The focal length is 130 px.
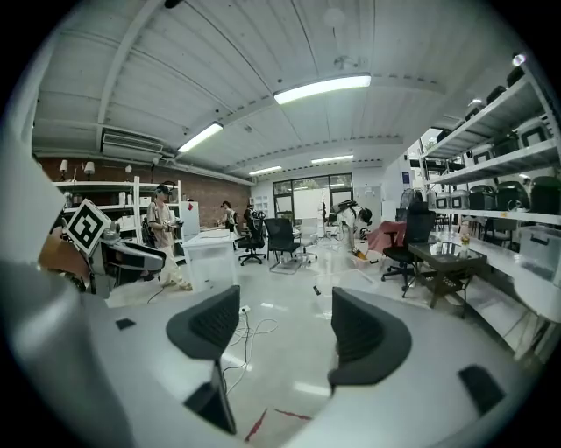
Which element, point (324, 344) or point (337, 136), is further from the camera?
point (337, 136)

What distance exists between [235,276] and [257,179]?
511.1 cm

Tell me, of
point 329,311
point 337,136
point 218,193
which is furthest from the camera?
point 218,193

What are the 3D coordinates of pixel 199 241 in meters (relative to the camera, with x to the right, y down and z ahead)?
(-1.077, 0.226, 1.532)

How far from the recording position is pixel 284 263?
2.73 m

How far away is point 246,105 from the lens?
1764 mm

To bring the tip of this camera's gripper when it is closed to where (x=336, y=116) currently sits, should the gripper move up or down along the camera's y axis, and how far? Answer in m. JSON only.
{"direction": "up", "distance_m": 2.201}

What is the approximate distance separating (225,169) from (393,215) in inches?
250.51

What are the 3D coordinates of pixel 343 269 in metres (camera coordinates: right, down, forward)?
(1.077, 0.838, 2.203)

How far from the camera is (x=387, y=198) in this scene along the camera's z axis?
4.31 metres

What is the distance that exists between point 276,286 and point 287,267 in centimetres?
70.1

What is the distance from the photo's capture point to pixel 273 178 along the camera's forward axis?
5.79 metres

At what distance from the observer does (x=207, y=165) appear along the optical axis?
4.11m

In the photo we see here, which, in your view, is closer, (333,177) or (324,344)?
(324,344)

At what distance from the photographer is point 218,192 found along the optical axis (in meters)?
4.63

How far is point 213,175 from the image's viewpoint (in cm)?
412.1

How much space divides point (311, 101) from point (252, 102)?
39.72 inches

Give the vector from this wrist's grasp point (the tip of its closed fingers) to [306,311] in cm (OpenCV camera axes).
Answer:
(25.6, 90.7, 116.6)

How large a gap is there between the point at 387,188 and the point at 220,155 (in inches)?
236.70

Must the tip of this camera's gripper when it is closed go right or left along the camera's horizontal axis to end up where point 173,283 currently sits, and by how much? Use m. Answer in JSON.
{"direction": "left", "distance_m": 1.889}

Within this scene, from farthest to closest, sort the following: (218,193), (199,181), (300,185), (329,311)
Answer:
(300,185) → (218,193) → (199,181) → (329,311)

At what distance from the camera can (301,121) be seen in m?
2.33

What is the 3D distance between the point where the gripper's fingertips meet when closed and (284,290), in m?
1.85

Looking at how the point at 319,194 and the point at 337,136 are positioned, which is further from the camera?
the point at 319,194

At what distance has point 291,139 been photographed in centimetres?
307.2

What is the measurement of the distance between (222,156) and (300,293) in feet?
13.69

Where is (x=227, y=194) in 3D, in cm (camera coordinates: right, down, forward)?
(-223.9, -116.0, 502.8)
